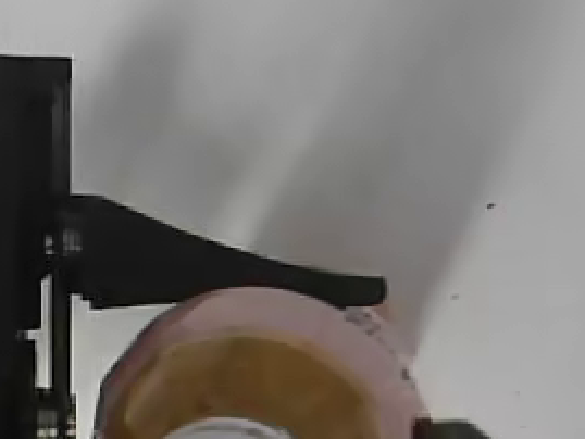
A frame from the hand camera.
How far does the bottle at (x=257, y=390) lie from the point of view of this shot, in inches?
5.8 in.
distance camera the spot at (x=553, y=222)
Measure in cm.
Estimated at 32.4 cm.
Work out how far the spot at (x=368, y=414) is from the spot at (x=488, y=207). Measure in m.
Estimated: 0.185 m.
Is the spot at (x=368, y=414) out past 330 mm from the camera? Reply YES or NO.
NO
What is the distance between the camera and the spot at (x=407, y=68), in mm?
326 mm from the camera.
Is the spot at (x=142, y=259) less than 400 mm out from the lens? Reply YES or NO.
YES
